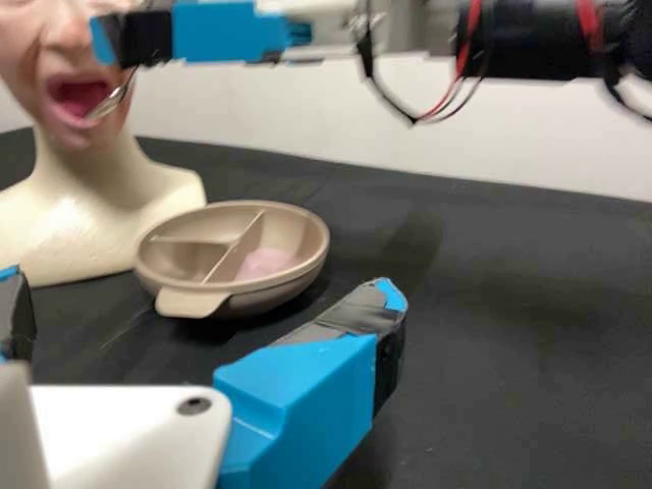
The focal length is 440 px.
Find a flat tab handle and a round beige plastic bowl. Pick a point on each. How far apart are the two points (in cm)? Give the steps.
Flat tab handle: at (188, 300), depth ≈ 33.2 cm
Round beige plastic bowl: at (276, 290), depth ≈ 35.3 cm
Gap in the image plane ≈ 6.3 cm
Depth gap = 35.3 - 33.2 = 2.1 cm
Total distance = √(gap in the image plane² + depth gap²) = √(6.3² + 2.1²) = 6.6 cm
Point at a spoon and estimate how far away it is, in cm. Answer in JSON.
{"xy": [115, 94], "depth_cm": 36.8}
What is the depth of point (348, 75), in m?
0.673
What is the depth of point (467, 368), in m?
0.328
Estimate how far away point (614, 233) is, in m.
0.488
